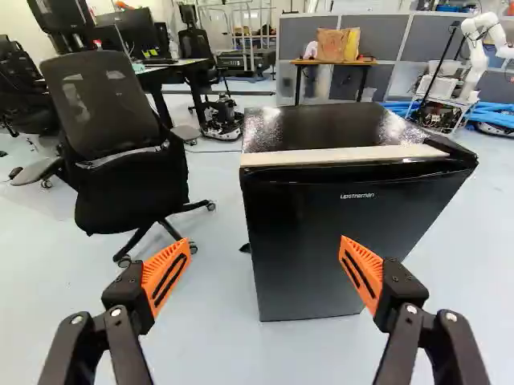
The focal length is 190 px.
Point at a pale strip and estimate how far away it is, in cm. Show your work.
Pixel: (337, 155)
Edges: (240, 160), (440, 150)
Apparent size = sqrt((440 - 240)^2 + (160 - 150)^2) = 200 px
True size: about 41.6 cm
Depth = focal length * true size / apparent size = 190 * 41.6 / 200 = 39.5 cm
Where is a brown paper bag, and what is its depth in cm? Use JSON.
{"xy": [329, 45], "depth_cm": 221.9}
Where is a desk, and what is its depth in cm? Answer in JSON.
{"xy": [173, 67], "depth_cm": 177.7}
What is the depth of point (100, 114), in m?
0.762
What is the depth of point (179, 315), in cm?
89.3
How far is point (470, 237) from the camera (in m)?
1.202
